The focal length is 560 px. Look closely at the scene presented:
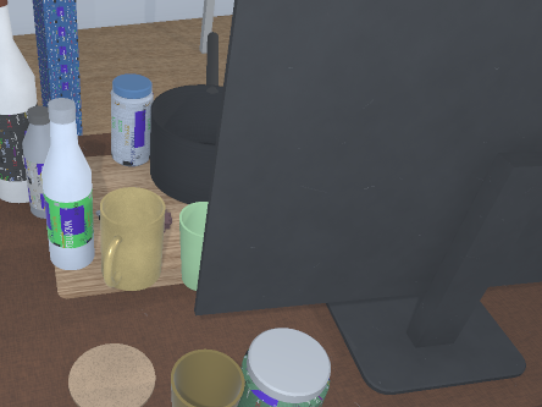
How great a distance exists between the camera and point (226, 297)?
1.949 feet

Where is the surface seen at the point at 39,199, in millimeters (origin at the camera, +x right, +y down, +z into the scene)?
(-335, -5, 776)

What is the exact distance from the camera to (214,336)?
682 mm

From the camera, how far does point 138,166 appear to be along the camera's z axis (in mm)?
943

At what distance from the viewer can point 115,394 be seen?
58.6cm

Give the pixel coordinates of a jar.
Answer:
[131,119]

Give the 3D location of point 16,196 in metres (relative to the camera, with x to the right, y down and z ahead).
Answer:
(-0.383, -0.011, 0.805)

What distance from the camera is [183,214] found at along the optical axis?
2.307 ft

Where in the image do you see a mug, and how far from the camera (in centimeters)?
[131, 241], 66.4 centimeters

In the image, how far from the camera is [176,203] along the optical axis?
0.880m

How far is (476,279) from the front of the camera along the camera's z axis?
0.659 m

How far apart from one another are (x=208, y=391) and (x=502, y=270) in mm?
389

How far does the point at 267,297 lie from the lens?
61.4cm
